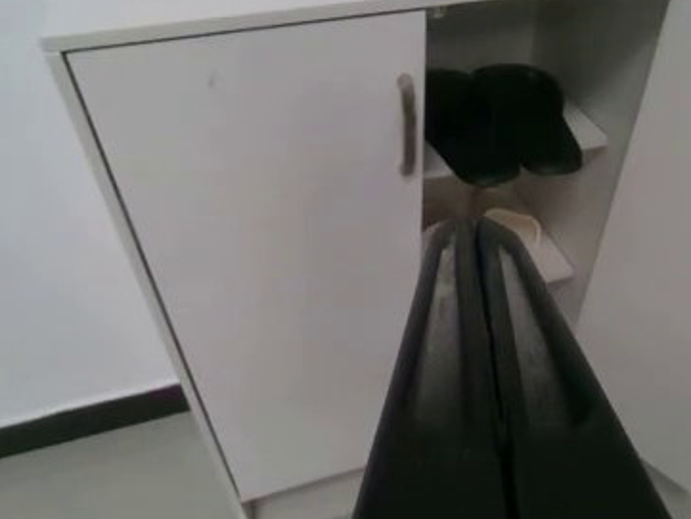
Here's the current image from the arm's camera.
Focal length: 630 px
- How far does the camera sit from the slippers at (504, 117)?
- About 67.8 centimetres from the camera.
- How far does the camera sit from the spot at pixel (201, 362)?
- About 63.1 centimetres from the camera.
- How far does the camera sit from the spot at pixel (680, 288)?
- About 64.8 centimetres from the camera.
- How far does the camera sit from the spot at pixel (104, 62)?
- About 41.6 centimetres from the camera.
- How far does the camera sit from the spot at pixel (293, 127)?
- About 48.3 centimetres from the camera.
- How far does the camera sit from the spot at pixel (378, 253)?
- About 59.9 centimetres from the camera.
